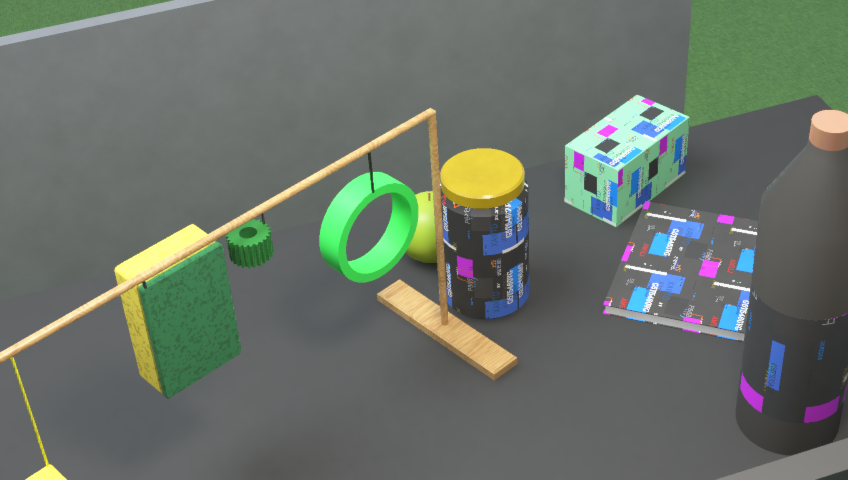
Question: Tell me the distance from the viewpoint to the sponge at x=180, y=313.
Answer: 1.07 meters

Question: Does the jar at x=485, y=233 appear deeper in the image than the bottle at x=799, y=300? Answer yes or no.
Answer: yes

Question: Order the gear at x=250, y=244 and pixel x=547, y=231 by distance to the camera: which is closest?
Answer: the gear at x=250, y=244

